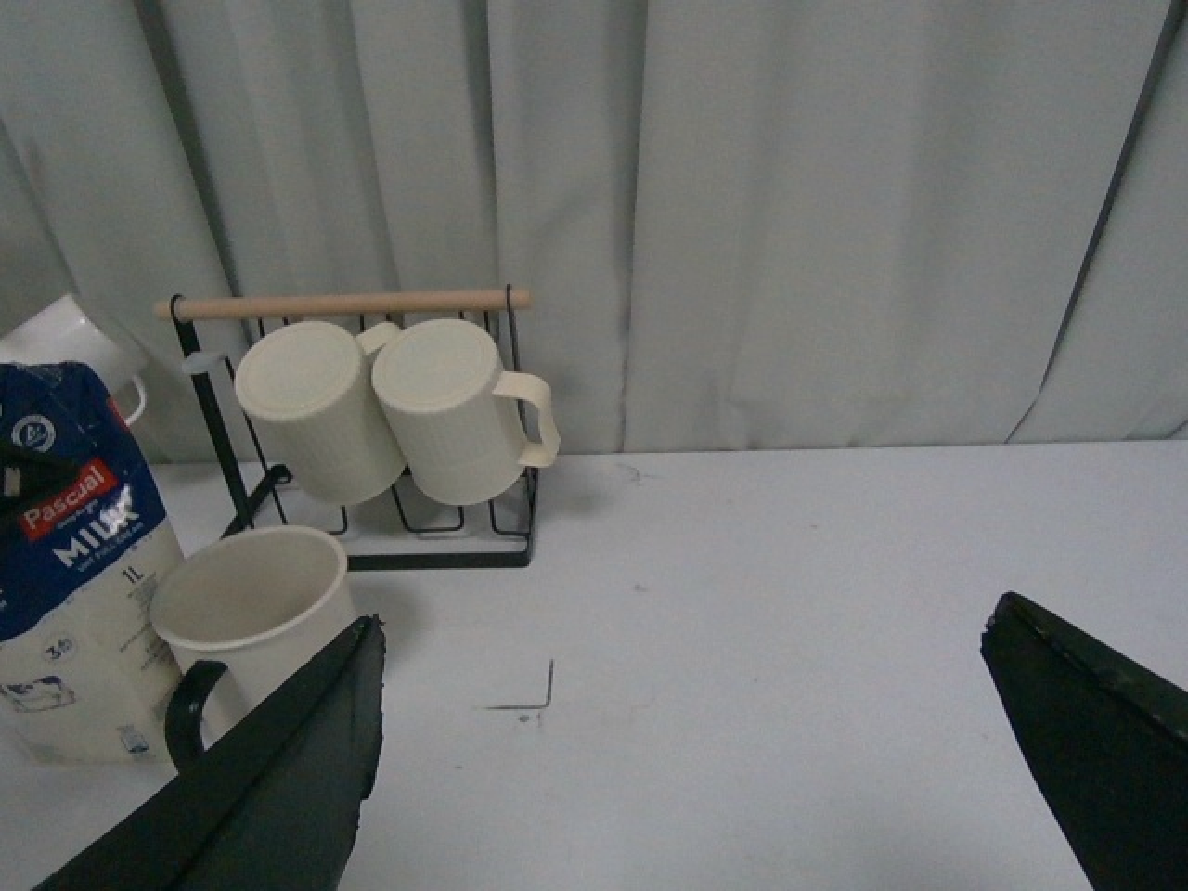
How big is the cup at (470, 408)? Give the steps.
Physical size ≈ 11.4 cm
Edges: (431, 322), (506, 488)
Size in the image = √((506 - 431)² + (488 - 322)²) = 182 px
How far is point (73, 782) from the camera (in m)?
0.375
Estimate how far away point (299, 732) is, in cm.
7.6
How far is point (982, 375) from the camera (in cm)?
57.9
